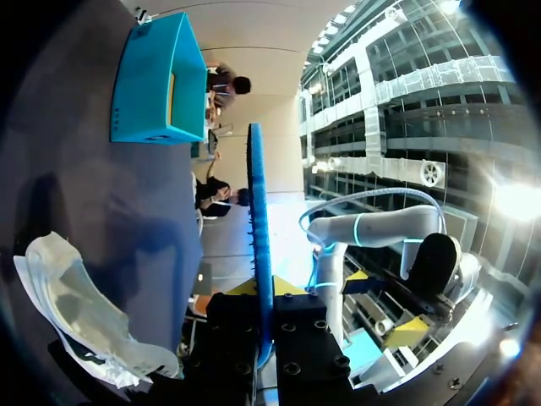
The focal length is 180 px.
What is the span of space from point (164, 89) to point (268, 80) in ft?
7.660

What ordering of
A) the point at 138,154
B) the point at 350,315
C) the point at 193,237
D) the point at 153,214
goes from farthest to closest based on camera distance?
the point at 350,315 > the point at 193,237 > the point at 153,214 > the point at 138,154

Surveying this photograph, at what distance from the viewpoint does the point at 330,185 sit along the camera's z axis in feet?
19.844

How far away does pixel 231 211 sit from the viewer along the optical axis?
2202 mm

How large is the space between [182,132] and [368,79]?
465.3cm

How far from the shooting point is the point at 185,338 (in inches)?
65.76

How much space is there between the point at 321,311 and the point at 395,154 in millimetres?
4625

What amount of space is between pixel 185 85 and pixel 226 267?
2.142 m

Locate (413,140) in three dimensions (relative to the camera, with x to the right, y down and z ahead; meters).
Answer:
(3.057, -1.404, 2.647)

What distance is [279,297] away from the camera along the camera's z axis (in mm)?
80

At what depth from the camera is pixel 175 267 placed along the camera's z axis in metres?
0.585

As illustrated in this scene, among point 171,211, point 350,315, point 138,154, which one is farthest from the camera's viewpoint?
point 350,315

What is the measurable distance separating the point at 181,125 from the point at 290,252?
1.801m

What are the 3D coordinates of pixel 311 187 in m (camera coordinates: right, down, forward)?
(1.623, -0.763, 6.630)

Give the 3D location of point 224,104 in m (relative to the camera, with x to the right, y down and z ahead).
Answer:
(-0.499, -1.163, 1.739)

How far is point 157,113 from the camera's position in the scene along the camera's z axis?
0.239m

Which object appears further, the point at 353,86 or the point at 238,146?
the point at 353,86

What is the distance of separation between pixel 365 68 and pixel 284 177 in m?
3.689

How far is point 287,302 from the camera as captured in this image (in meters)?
0.076

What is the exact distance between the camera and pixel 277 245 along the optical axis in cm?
204.8

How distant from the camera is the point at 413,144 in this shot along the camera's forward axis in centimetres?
266.2

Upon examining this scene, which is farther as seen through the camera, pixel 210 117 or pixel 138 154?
pixel 210 117

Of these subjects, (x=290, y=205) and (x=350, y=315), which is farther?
(x=350, y=315)
